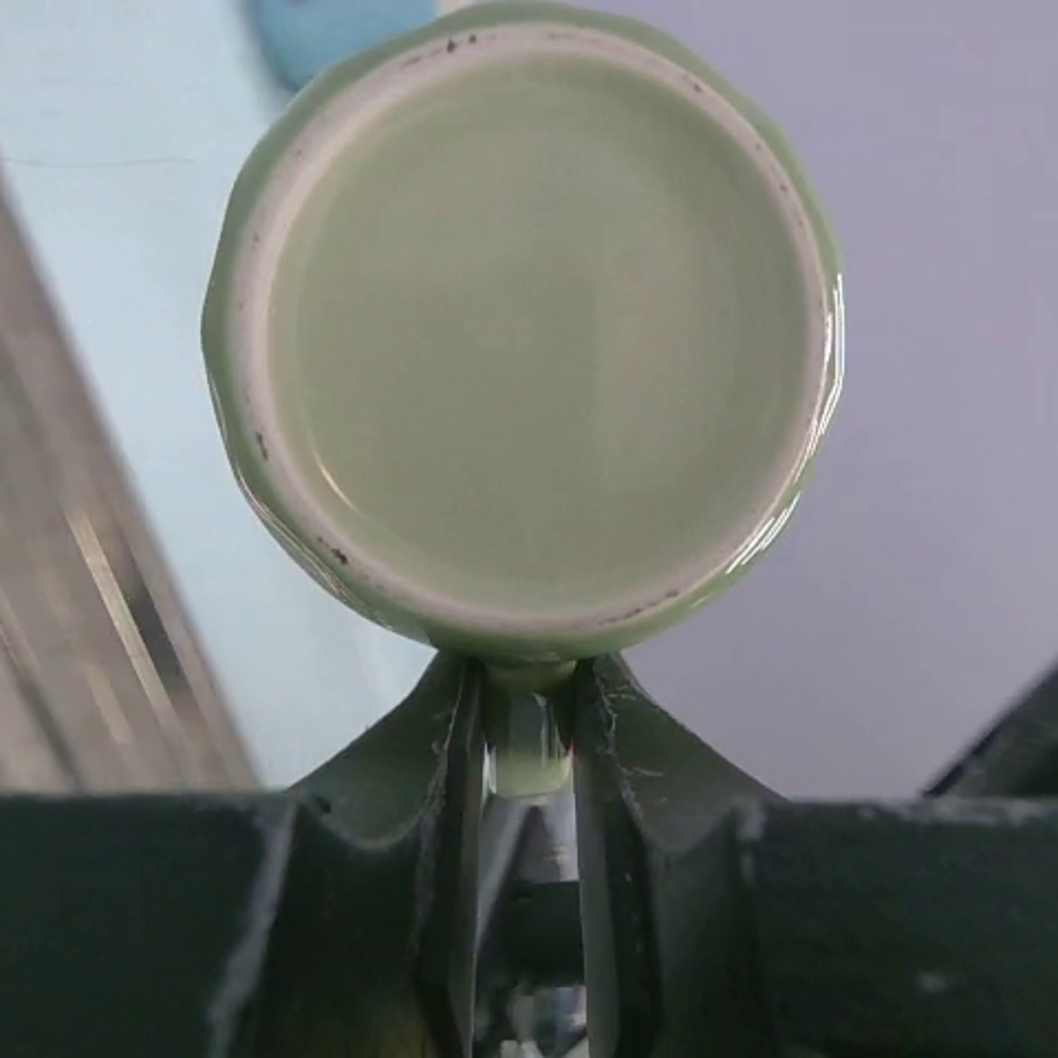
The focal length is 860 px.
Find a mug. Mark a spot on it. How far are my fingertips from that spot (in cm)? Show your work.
Where the fingertips would meet: at (530, 638), depth ≈ 14.9 cm
Mug: at (521, 325), depth ≈ 9.9 cm
Ahead = object depth - fingertip depth = 9.9 - 14.9 = -5.0 cm
Right of the fingertips ≈ 0.0 cm
Down from the fingertips ≈ -4.2 cm
Total distance = sqrt(ahead^2 + right^2 + down^2) = sqrt((-5.0)^2 + 0.0^2 + (-4.2)^2) = 6.5 cm
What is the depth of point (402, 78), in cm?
9.4
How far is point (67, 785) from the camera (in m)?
0.26
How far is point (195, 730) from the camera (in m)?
0.32
